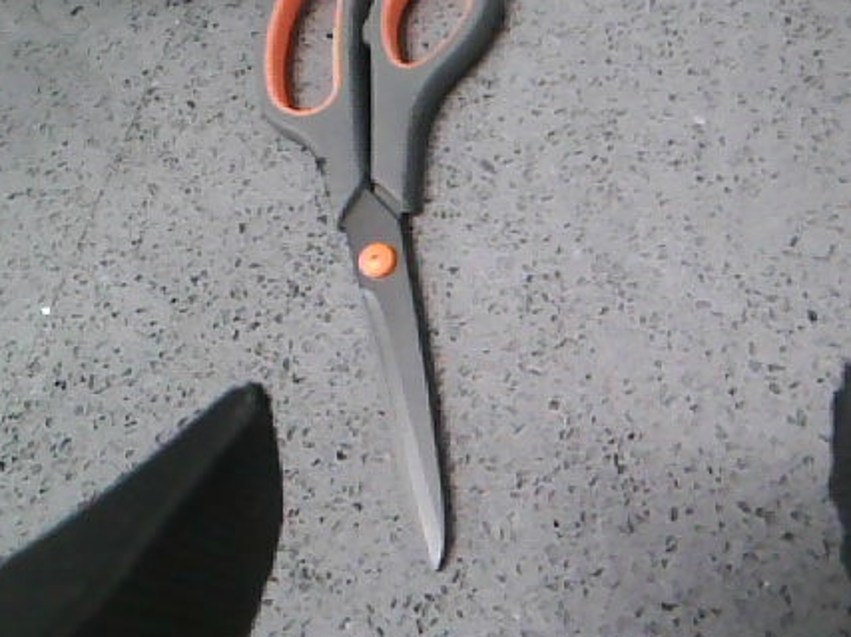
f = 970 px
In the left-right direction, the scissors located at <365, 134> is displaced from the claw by 6 centimeters to the left.
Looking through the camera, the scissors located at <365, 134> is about 29 centimeters away.
